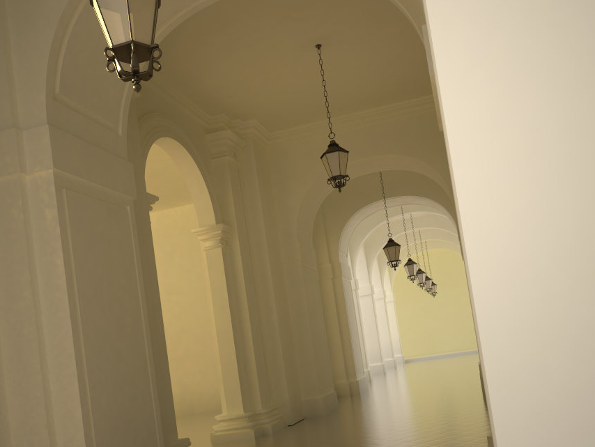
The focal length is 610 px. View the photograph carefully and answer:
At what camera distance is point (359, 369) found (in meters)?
18.4

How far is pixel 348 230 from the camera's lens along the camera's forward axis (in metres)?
19.1

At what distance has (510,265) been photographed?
422 millimetres

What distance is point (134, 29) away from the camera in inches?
156

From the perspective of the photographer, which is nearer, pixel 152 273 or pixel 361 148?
pixel 152 273

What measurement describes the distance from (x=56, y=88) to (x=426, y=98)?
9.03m

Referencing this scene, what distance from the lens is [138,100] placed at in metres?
10.5

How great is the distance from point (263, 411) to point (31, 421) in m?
6.75

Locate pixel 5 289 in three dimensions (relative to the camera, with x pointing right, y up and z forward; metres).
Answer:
(-2.75, -0.62, 5.83)

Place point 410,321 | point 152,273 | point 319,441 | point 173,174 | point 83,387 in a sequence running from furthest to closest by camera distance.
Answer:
1. point 410,321
2. point 173,174
3. point 319,441
4. point 152,273
5. point 83,387

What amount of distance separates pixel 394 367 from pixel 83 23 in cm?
2599

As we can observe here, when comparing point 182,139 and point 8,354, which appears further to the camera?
point 182,139

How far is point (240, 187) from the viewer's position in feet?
43.9

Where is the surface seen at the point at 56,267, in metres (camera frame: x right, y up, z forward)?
(-2.26, -0.42, 5.82)

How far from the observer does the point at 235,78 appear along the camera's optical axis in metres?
11.6

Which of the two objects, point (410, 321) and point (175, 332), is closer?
point (175, 332)

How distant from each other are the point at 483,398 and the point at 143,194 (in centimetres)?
796

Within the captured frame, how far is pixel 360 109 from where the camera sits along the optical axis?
1390cm

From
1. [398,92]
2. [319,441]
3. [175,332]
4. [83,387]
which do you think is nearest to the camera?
[83,387]

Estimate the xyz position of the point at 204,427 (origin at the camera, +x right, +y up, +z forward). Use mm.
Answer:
(-2302, -5007, 14596)

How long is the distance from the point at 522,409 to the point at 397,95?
44.1 feet

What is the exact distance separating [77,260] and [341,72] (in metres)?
7.35

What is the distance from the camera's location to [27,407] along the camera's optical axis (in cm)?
558
